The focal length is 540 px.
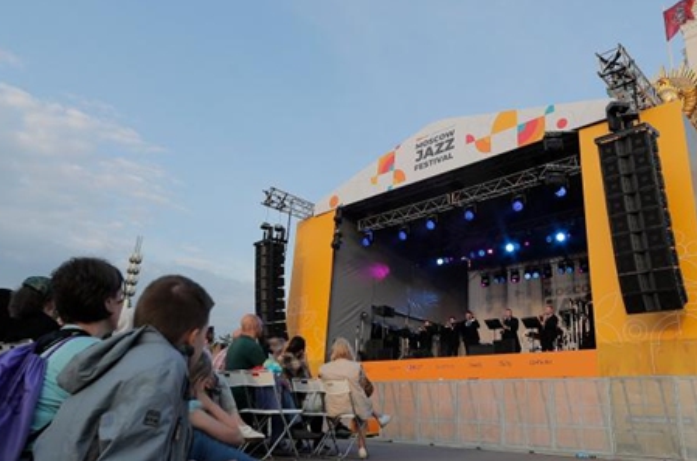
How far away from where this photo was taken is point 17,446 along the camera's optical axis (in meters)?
1.73

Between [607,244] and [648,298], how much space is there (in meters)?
1.37

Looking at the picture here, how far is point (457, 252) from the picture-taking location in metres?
17.4

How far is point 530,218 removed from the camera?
15341mm

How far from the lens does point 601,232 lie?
32.7 feet

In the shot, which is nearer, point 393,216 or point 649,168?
point 649,168

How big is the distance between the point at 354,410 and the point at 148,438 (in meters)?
4.88

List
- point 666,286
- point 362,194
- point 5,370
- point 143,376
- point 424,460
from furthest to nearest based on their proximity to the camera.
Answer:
point 362,194
point 666,286
point 424,460
point 5,370
point 143,376

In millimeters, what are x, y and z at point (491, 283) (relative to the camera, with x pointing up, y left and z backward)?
(-1849, -4942, -18623)

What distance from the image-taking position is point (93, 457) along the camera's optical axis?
145cm

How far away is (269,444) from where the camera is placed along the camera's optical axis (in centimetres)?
571

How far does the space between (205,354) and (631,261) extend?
826 centimetres

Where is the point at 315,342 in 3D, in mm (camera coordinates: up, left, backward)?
(-2840, 818, -13595)

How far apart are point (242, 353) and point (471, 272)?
48.7 feet

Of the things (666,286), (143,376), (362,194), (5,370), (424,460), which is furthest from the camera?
(362,194)

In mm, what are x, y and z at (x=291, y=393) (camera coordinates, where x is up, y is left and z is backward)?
(-1854, 648, -6089)

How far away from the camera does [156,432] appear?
1443 millimetres

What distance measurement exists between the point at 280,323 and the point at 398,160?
5.41m

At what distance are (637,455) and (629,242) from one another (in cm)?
341

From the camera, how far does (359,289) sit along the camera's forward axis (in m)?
14.9

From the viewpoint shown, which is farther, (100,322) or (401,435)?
(401,435)

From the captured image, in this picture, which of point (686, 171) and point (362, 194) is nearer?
point (686, 171)

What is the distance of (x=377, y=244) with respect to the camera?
51.3ft
